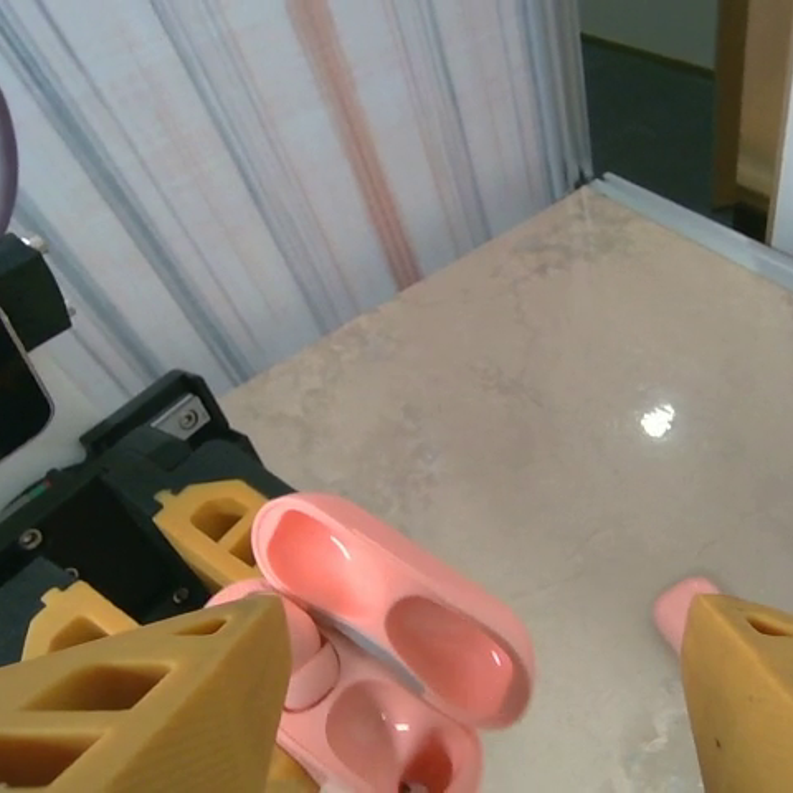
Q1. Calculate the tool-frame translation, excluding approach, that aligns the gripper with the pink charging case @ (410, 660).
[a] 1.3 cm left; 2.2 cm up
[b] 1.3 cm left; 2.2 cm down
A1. [b]

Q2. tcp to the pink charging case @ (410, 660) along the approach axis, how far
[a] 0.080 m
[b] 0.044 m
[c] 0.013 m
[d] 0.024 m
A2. [c]

